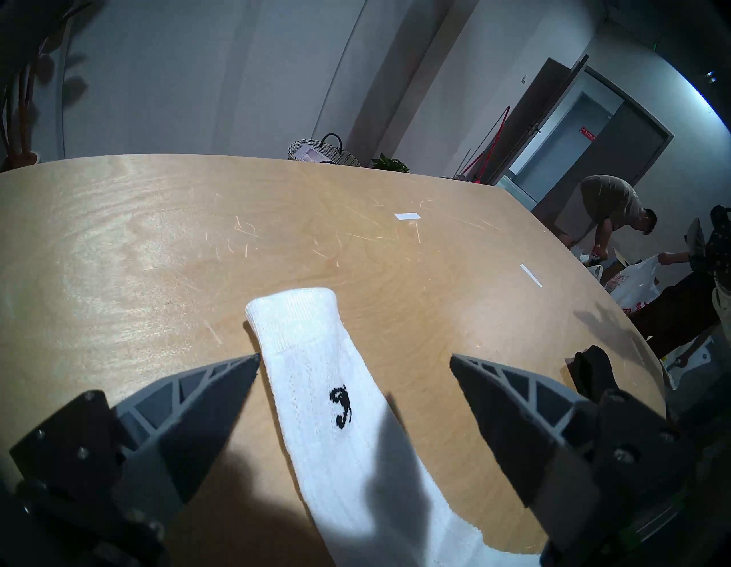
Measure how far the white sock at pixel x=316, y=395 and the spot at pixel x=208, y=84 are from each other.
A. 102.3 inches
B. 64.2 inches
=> B.
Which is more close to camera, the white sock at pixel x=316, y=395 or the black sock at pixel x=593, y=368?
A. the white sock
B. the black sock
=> A.
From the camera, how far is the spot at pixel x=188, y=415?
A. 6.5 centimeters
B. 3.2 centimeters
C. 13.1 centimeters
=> A.
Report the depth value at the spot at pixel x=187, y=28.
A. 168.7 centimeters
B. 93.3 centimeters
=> B.
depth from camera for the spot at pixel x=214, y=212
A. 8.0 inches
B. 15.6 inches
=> A.
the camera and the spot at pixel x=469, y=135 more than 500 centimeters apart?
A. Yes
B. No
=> B.
